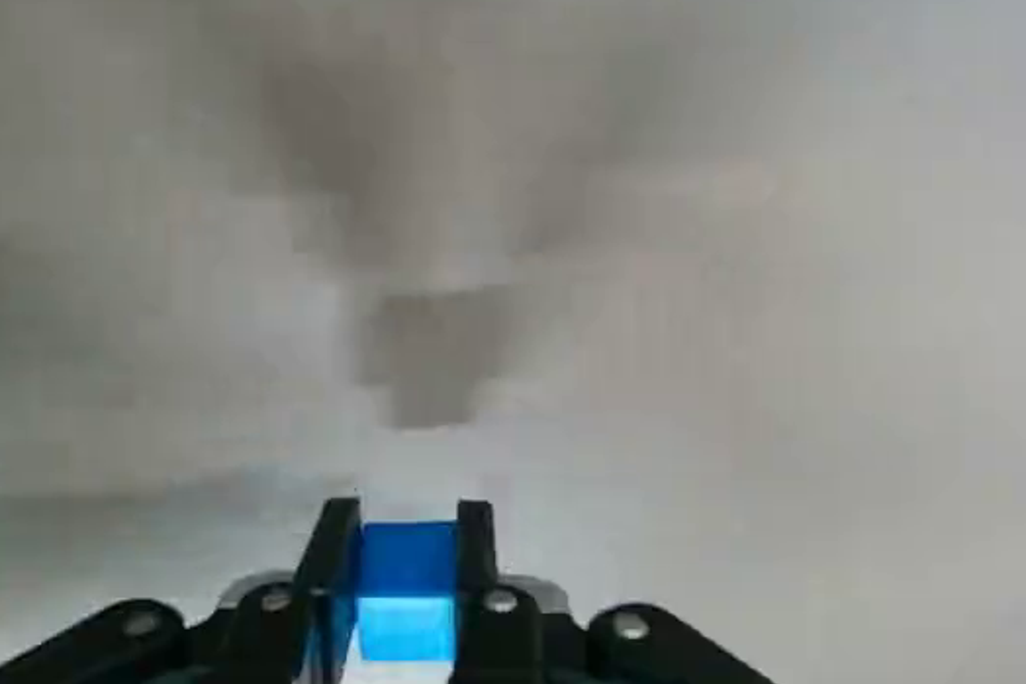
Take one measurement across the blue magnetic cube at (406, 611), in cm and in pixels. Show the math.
Physical size ≈ 2.4 cm
Opposite edges: (406, 524), (406, 661)
Apparent size = 661 - 524 = 137 px
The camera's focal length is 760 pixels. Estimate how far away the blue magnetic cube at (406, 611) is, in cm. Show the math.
Distance from the camera = focal length × physical size / apparent size = 760 × 2.4 / 137 = 13.3 cm
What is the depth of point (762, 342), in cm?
17.6
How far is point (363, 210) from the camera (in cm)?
15.8
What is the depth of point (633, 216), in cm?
16.2
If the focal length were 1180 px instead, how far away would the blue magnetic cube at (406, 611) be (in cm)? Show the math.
Distance from the camera = focal length × physical size / apparent size = 1180 × 2.4 / 137 = 20.7 cm
